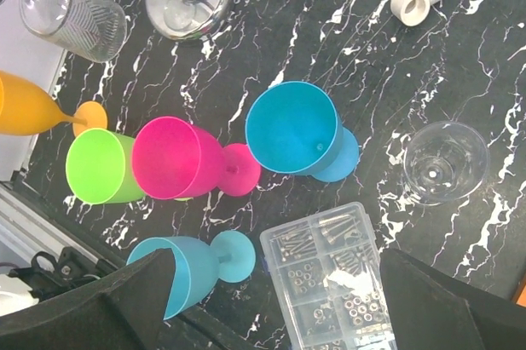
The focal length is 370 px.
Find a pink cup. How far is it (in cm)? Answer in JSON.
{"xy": [183, 165], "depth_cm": 44.6}
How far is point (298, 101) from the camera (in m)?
0.357
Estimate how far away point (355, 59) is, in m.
0.467
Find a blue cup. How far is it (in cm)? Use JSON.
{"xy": [302, 144], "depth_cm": 42.9}
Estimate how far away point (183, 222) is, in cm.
55.6
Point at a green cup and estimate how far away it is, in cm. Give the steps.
Location: (98, 169)
Endpoints: (94, 129), (108, 202)
Size in pixels = √((108 - 94)² + (202 - 129)²) = 74 px
Real size ≈ 8.3 cm
Depth = focal length × real size / size in pixels = 370 × 8.3 / 74 = 41.5 cm
